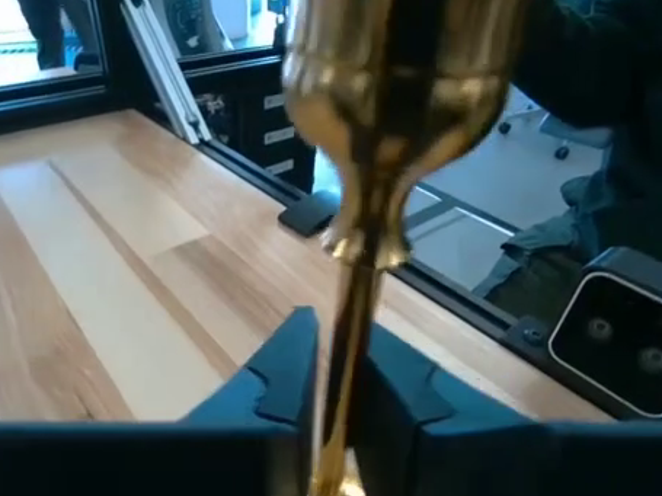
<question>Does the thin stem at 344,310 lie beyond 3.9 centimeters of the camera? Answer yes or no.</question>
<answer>yes</answer>
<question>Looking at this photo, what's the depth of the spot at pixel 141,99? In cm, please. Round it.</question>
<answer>44 centimeters</answer>
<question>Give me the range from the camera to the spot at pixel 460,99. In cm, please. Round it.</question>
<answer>6 centimeters</answer>
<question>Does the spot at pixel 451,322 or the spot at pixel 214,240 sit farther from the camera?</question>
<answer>the spot at pixel 214,240</answer>
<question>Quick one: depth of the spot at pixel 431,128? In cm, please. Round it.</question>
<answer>6 centimeters</answer>
